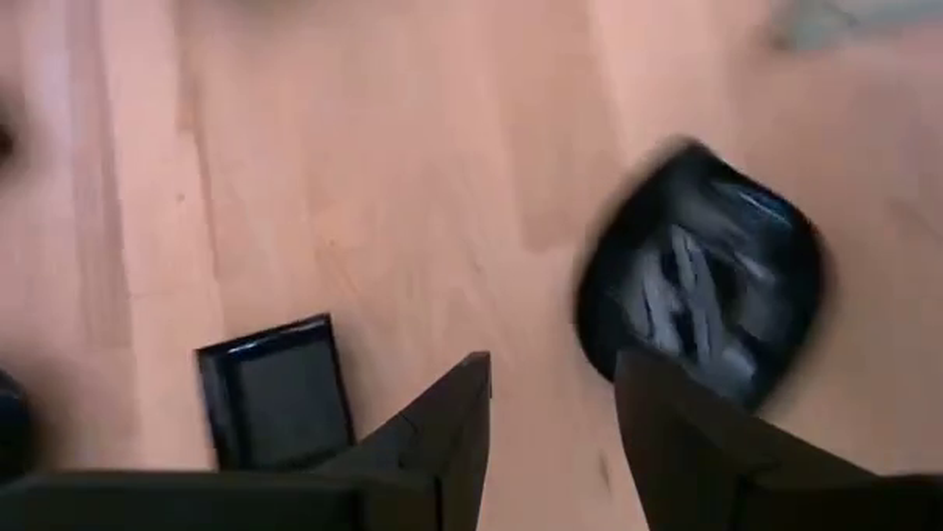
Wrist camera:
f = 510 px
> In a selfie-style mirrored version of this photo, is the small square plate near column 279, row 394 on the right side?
Yes
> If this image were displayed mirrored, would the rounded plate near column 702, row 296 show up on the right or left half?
Left
